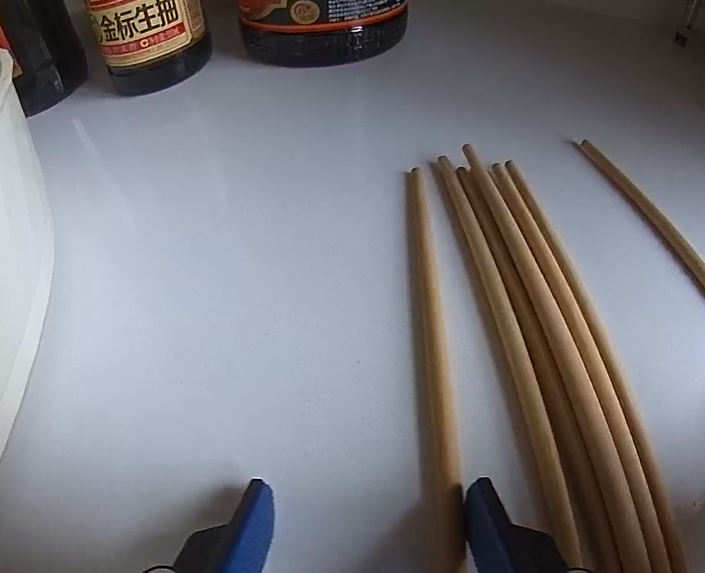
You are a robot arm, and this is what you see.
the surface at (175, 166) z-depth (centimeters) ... 20.3
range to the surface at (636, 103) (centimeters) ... 23.6
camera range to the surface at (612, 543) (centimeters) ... 10.2
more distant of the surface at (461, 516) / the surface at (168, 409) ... surface at (168, 409)
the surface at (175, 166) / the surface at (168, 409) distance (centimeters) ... 11.8
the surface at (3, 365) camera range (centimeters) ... 11.5
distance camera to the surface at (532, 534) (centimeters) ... 8.1
